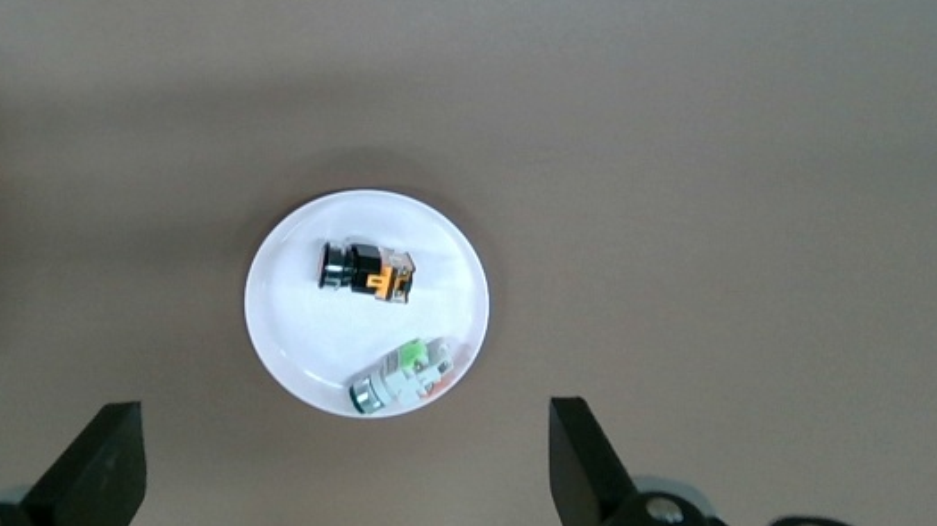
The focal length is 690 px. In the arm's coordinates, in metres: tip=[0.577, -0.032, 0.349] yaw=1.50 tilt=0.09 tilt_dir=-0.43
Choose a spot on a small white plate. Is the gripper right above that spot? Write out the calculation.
Small white plate: at (295, 339)
Spot straight below the gripper: (386, 147)
Gap right in the image: about -0.073 m
Gap up in the image: about -0.153 m
Image right, in the arm's axes = (cos(yaw), sin(yaw)) = (cos(1.50), sin(1.50)) = (0.071, 0.997)
Image up, in the arm's axes = (-sin(yaw), cos(yaw)) = (-0.997, 0.071)
Move = gap right * image right + gap up * image up = -0.073 * (0.071, 0.997) + (-0.153) * (-0.997, 0.071) = (0.147, -0.084) m
Goal = tip + move = (0.577, -0.032) + (0.147, -0.084) = (0.724, -0.116) m
Length of the move = sqrt(0.147^2 + (-0.084)^2) = 0.169 m
Lined up (within 0.02 m)? 0.169 >= 0.02, so no
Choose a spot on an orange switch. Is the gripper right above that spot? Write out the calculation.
Orange switch: at (366, 271)
Spot straight below the gripper: (386, 147)
Gap right in the image: about -0.014 m
Gap up in the image: about -0.083 m
Image right, in the arm's axes = (cos(yaw), sin(yaw)) = (cos(1.50), sin(1.50)) = (0.071, 0.997)
Image up, in the arm's axes = (-sin(yaw), cos(yaw)) = (-0.997, 0.071)
Move = gap right * image right + gap up * image up = -0.014 * (0.071, 0.997) + (-0.083) * (-0.997, 0.071) = (0.082, -0.020) m
Goal = tip + move = (0.577, -0.032) + (0.082, -0.020) = (0.659, -0.052) m
Length of the move = sqrt(0.082^2 + (-0.020)^2) = 0.084 m
Lined up (within 0.02 m)? 0.084 >= 0.02, so no
